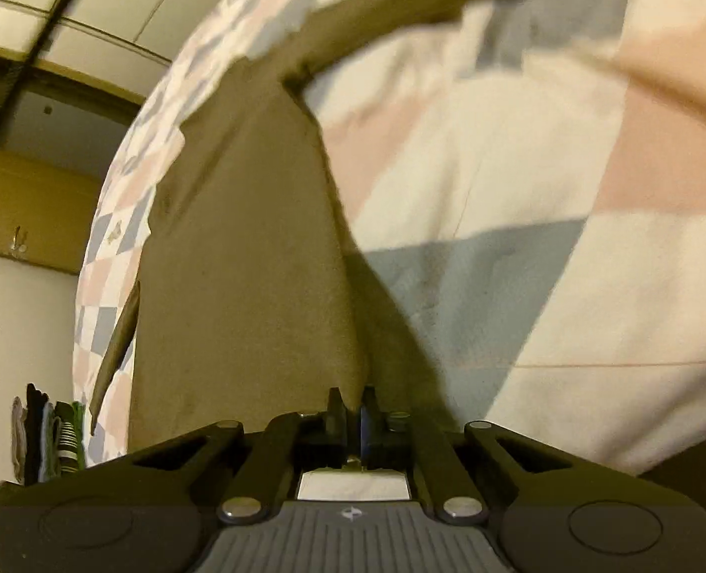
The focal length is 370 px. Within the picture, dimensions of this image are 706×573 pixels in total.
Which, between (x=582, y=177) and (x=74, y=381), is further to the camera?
(x=74, y=381)

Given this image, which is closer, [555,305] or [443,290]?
[555,305]

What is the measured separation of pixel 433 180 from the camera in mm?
178

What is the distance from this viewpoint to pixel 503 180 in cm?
15.3

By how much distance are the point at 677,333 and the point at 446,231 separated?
0.111m

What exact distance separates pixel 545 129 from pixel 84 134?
3.813 metres

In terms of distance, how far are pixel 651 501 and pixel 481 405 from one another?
9.8 centimetres

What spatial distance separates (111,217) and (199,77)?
416mm

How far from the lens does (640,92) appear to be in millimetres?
116

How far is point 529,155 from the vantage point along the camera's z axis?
0.148 metres

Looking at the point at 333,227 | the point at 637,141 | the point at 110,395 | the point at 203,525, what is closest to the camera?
the point at 203,525

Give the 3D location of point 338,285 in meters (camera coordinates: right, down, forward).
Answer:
(-0.008, 0.000, 0.200)

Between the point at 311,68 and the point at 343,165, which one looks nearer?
the point at 343,165

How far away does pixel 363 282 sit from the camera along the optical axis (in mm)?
194

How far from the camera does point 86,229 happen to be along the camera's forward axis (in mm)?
1923

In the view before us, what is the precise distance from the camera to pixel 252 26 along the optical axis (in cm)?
48.9

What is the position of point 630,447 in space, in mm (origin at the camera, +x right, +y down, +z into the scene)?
(105, 58, 101)

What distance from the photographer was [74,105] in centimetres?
235.6

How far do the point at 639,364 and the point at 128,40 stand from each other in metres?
2.407

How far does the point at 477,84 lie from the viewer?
0.589 feet

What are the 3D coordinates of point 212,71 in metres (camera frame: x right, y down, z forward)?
(-0.250, -0.390, 0.553)

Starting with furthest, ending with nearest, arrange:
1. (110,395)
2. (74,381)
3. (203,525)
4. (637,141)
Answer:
(74,381) → (110,395) → (637,141) → (203,525)

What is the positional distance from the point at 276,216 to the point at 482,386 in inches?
7.18
